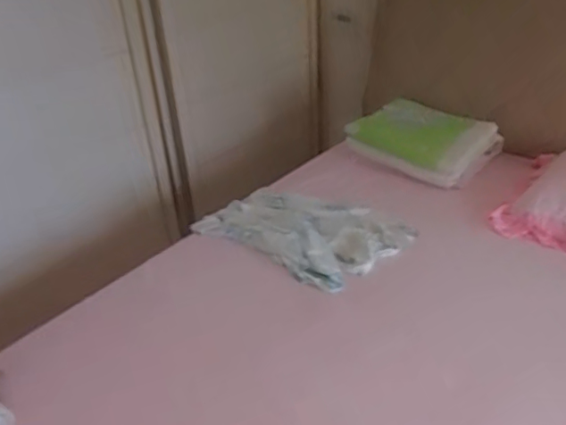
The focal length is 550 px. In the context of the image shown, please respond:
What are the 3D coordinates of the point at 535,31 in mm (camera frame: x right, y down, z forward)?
(793, -569, 1739)

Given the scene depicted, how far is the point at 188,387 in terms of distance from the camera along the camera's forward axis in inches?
63.31

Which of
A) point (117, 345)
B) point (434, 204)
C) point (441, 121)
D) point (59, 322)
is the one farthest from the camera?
point (441, 121)

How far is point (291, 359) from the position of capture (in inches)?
60.25

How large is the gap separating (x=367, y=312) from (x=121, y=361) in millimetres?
699

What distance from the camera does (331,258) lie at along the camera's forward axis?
1.409 meters

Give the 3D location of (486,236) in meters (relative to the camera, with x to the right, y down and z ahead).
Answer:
(0.572, 0.066, 1.549)

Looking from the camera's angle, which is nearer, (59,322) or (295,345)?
(59,322)

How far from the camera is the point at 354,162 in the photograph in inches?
70.03

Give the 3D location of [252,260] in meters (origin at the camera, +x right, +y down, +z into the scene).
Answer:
(-0.087, 0.134, 1.553)

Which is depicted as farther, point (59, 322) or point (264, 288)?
point (264, 288)

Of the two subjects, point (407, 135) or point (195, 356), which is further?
point (407, 135)

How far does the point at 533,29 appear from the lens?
5.712 feet

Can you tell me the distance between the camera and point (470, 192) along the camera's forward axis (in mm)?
1659

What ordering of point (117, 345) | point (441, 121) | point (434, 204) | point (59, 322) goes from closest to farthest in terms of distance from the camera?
point (59, 322)
point (117, 345)
point (434, 204)
point (441, 121)

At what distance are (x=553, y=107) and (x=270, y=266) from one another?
1017mm

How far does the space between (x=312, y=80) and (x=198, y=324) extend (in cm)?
133.7

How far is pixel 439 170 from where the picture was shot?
1.716 meters

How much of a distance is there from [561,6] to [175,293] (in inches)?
56.52

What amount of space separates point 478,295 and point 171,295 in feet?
2.742

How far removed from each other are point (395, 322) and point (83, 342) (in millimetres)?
818

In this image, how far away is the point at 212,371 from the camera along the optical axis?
5.274ft

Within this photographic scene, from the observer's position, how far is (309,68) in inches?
98.19
